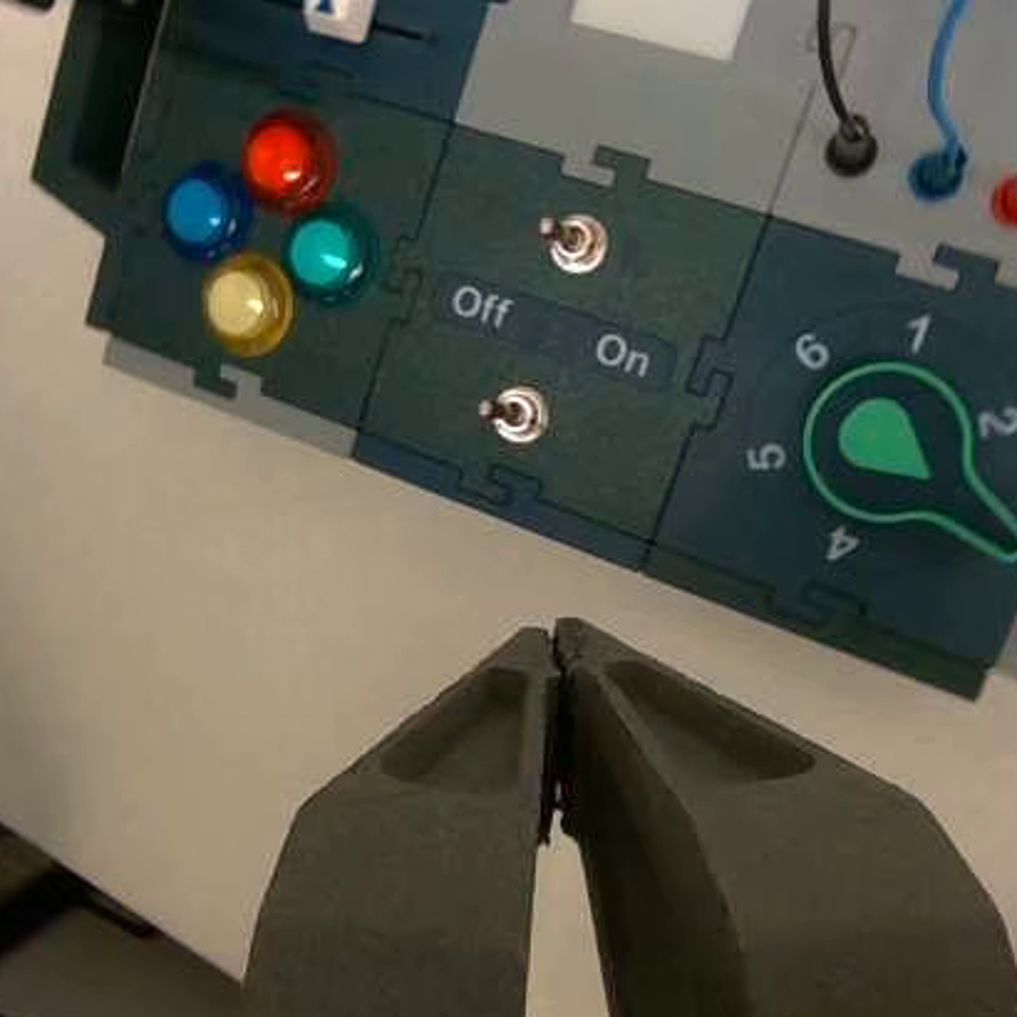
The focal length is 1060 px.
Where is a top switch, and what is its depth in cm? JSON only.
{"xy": [576, 249], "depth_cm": 31.7}
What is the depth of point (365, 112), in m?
0.337
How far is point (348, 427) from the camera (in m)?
0.347
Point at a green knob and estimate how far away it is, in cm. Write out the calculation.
Pixel: (911, 452)
Edges: (907, 522), (947, 381)
Span in pixels = sqrt((947 - 907)**2 + (522 - 381)**2) = 147 px
Real span ~ 3.8 cm
Distance from the camera = focal length * real span / span in pixels = 1060 * 3.8 / 147 = 27.4 cm
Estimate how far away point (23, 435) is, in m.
0.465
